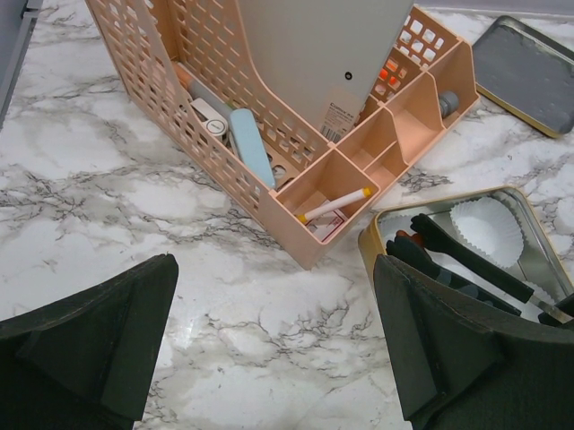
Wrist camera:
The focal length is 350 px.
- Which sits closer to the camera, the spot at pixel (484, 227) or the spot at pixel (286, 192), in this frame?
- It looks like the spot at pixel (286, 192) is nearer.
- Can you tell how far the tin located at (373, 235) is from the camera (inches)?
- Maybe 14.0in.
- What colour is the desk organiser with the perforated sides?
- The organiser is a pinkish peach colour.
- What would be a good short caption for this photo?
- Gripper above a marbled surface with organiser and tins
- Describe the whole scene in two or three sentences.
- A peach-coloured organiser with perforated sides stands on a white marble-patterned surface, holding a grey panel and various small items. To the right is an open metal tin with dark-handled objects and a white fluted paper cup inside, and another shallow tin or lid lies further back. Two dark gripper fingers reach in from the bottom of the view.
